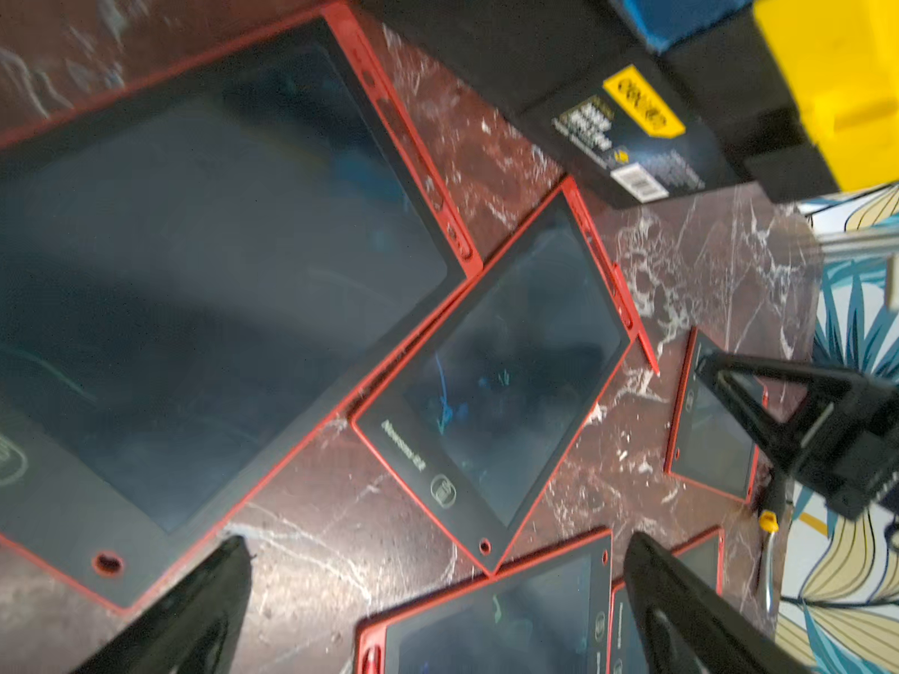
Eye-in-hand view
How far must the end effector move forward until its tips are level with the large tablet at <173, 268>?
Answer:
80 millimetres
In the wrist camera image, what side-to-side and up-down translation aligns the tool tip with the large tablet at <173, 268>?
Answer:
Left 102 millimetres and up 44 millimetres
